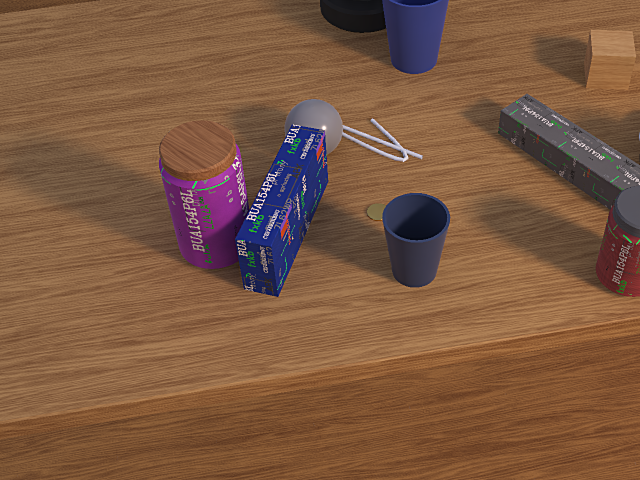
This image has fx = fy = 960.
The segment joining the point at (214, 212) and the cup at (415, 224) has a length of 207mm.
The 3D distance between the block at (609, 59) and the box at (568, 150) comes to 163mm.
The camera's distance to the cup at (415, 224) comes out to 991mm.
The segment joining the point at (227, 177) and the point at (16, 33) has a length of 558mm.
